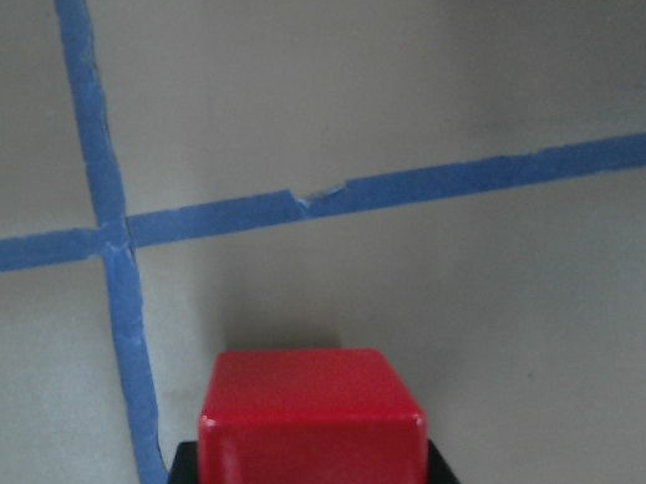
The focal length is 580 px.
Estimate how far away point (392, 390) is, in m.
0.138
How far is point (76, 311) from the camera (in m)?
0.177
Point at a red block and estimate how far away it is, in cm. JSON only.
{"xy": [313, 442], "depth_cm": 12.6}
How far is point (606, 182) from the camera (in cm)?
17.3
